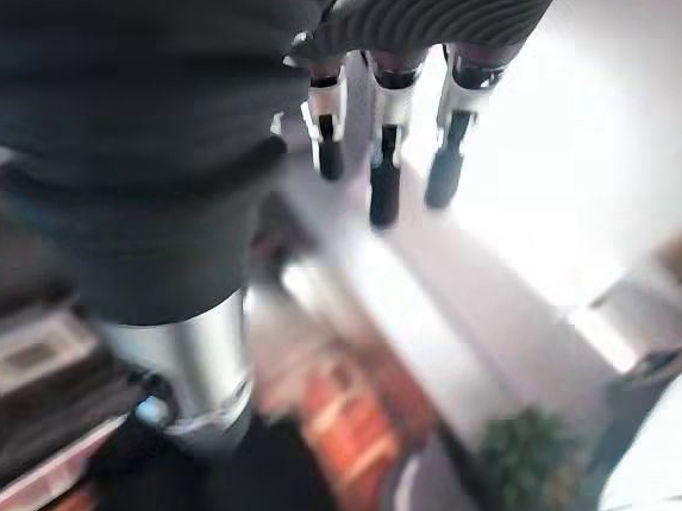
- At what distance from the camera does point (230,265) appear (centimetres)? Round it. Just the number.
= 14
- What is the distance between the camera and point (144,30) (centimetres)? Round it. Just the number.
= 7
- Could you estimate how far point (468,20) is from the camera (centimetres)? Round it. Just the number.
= 8
